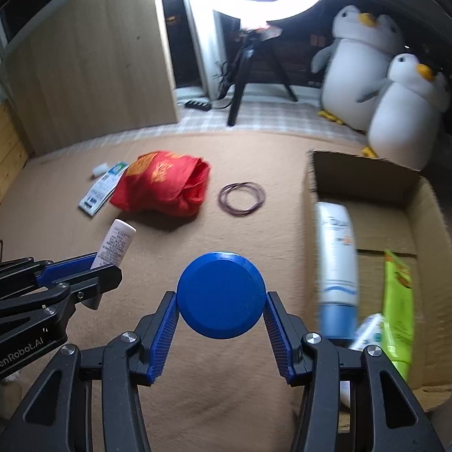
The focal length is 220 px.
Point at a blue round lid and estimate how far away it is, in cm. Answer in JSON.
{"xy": [222, 289], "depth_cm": 11.2}
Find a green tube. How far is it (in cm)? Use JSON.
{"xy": [393, 301], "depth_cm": 14.2}
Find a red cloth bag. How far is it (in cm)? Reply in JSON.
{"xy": [167, 182], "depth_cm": 23.4}
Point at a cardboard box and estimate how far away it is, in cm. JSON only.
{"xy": [392, 204], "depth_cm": 22.1}
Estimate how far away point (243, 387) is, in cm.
16.1
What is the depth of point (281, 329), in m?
0.09
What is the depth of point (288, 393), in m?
0.15
